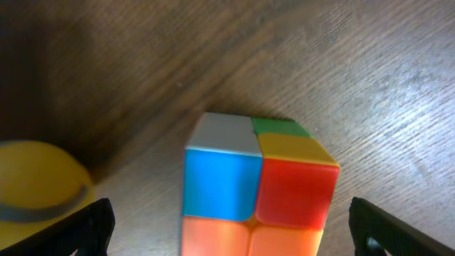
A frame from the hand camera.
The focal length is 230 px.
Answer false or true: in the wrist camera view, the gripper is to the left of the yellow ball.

false

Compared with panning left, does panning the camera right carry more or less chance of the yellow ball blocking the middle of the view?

less

